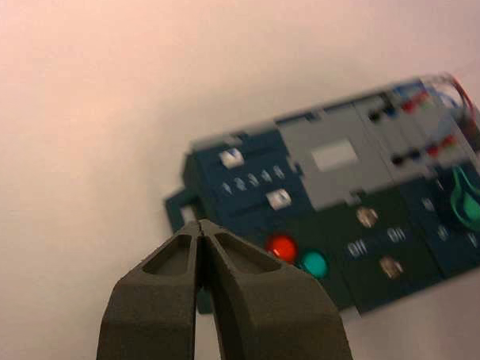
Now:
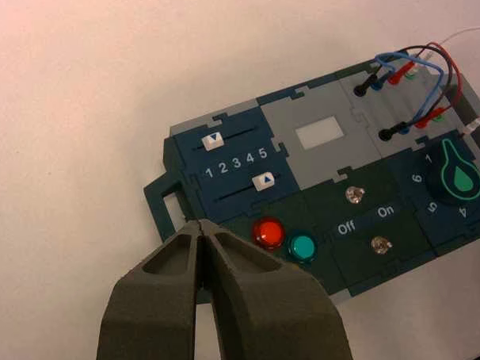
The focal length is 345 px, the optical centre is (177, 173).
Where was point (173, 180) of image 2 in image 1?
[191, 193]
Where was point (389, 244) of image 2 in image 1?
[399, 266]
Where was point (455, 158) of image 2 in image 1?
[465, 185]
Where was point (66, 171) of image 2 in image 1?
[87, 179]
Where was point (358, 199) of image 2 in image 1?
[369, 221]
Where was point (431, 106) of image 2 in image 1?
[443, 135]
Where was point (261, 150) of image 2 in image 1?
[277, 168]
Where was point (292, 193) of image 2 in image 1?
[306, 211]
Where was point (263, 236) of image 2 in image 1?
[276, 252]
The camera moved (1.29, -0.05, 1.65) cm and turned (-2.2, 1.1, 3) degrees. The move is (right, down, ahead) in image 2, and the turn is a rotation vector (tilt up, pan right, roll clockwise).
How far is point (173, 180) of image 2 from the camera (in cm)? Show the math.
Match in image 1: (191, 193)
Lens distortion: small
Without the rotation = (191, 193) rotated by (2.2, -1.1, -3) degrees = (185, 179)
Disparity in x = 185 - 173 = 12 px
Pixels from centre = 185 - 177 = 8 px
Depth = (focal length × move right - pixels from centre × move ahead) / disparity = (345 × 1.29 - 8 × 1.65) / 12 = (445.05 - 13.2) / 12 = 431.85 / 12 = 36.0 cm
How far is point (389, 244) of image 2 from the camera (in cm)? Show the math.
Match in image 1: (399, 266)
Lens distortion: small
Without the rotation = (399, 266) rotated by (2.2, -1.1, -3) degrees = (392, 240)
Disparity in y = 240 - 244 = -4 px, too small to triangulate
Depth ≈ 33.6 cm
